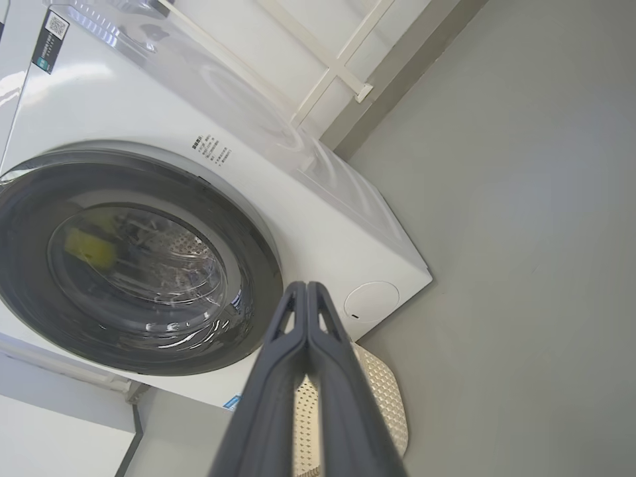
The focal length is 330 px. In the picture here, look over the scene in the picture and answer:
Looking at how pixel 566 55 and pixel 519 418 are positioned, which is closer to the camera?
pixel 519 418

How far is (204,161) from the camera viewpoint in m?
0.42

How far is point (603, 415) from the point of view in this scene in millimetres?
348

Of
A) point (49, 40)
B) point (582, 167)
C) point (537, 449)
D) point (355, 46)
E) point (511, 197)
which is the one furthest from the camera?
point (355, 46)

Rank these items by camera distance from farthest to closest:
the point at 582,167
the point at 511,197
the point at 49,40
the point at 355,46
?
the point at 355,46 → the point at 511,197 → the point at 582,167 → the point at 49,40

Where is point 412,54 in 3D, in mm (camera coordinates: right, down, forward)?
(296, -579, 1040)

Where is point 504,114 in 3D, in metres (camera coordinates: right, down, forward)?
(0.386, -0.256, 0.696)

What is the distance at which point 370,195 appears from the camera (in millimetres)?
744

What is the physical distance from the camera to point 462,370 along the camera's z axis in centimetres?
49.5

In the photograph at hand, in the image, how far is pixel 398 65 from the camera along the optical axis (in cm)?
108.6

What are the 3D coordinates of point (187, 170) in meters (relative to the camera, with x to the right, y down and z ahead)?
(-0.165, -0.086, 0.403)

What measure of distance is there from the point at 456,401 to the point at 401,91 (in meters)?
0.95

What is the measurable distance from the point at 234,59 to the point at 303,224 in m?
0.81

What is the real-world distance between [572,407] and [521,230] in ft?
0.86

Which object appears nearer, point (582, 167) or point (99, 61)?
point (99, 61)

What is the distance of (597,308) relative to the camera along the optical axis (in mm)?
402

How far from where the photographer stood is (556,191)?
0.52 m

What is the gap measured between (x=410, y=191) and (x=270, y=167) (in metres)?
0.48

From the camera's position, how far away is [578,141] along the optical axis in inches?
20.93

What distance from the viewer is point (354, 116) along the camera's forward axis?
3.678 ft

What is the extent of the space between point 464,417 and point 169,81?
23.06 inches

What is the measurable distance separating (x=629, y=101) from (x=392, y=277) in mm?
441
